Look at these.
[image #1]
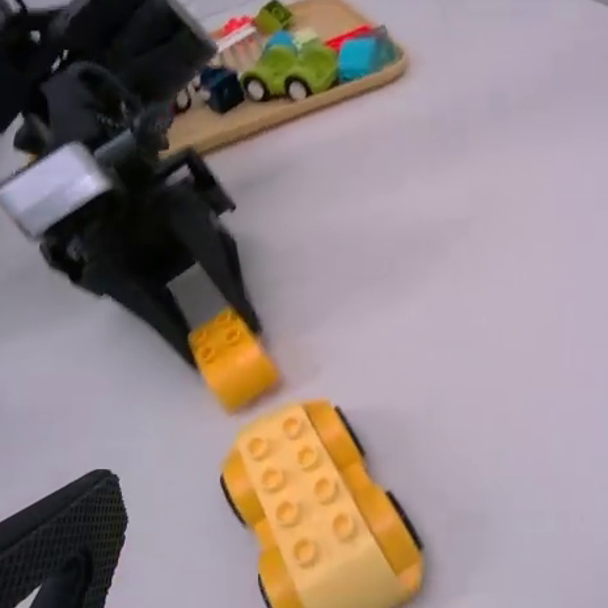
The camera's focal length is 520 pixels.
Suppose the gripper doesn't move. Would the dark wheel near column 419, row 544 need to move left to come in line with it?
yes
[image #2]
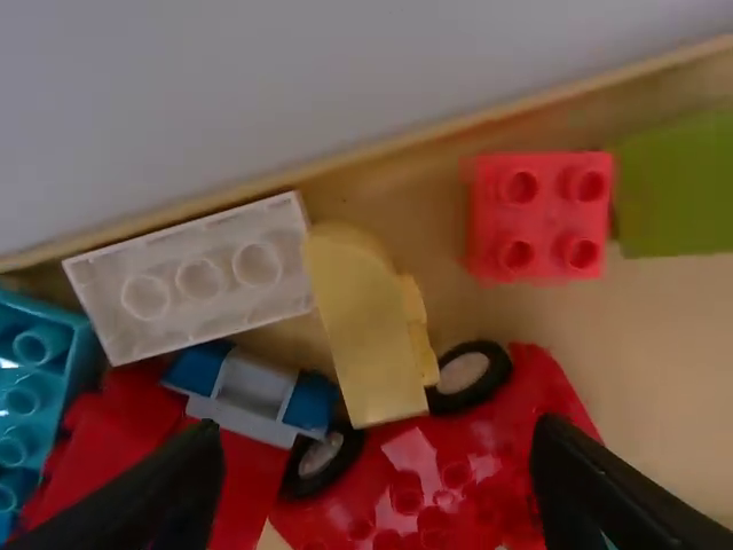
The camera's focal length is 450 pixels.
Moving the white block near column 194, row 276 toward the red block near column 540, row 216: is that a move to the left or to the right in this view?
right
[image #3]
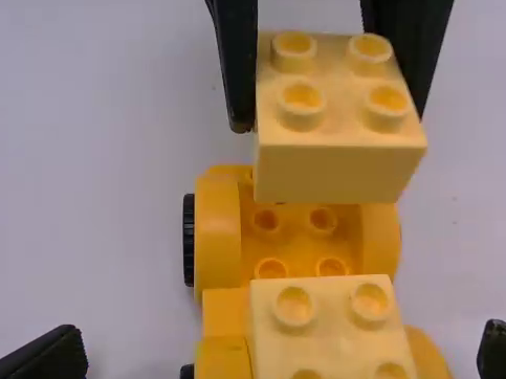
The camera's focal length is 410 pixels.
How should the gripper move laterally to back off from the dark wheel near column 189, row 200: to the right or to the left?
right
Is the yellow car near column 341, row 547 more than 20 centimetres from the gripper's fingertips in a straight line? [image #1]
no
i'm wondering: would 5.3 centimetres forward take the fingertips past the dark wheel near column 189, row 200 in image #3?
yes
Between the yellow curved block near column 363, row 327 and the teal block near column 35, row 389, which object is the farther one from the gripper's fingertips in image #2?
the teal block
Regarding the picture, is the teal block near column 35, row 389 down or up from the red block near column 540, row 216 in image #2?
down
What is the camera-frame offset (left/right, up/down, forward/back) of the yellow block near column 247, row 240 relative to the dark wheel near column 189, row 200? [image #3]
right by 1.7 centimetres, then down by 1.1 centimetres, then back by 0.3 centimetres
